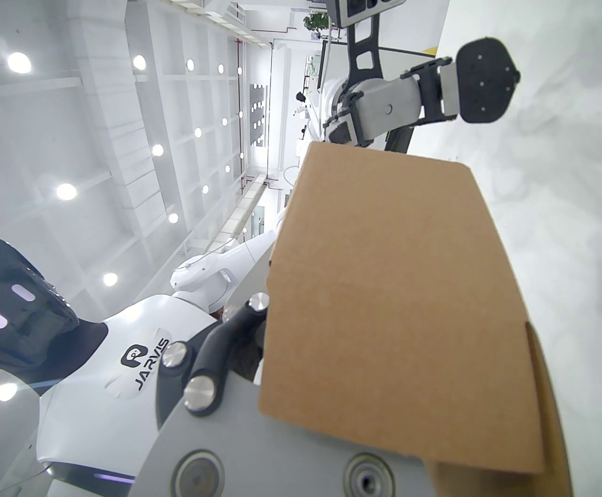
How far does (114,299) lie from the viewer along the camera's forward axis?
4.111 meters

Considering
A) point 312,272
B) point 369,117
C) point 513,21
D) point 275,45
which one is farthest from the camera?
point 275,45

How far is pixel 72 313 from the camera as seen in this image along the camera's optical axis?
1.189 feet

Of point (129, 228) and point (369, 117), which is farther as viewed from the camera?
point (129, 228)

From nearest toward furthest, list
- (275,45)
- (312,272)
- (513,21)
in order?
(312,272) → (513,21) → (275,45)

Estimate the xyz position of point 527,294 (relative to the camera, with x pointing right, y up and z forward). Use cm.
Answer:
(25.1, -6.1, 21.7)

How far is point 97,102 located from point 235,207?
409.7cm

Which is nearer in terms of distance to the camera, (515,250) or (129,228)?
(515,250)

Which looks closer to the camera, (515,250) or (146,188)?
(515,250)

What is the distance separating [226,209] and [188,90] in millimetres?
3202

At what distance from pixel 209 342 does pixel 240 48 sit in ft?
28.510

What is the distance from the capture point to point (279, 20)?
555.4cm

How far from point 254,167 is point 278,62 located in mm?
3115

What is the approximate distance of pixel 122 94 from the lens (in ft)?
12.420

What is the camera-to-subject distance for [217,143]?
638.0 cm

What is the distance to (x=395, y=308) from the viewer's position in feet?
0.183

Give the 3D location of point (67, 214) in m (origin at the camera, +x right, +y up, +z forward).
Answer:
(-3.692, 0.377, 3.396)

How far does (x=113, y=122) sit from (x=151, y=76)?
1249mm

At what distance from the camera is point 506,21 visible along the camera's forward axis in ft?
0.813

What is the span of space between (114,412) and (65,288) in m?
4.746

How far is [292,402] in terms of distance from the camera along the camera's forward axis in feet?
0.160

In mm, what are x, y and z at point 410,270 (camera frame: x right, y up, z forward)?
(33, -9, 62)

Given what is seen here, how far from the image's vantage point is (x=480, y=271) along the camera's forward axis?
2.40 inches
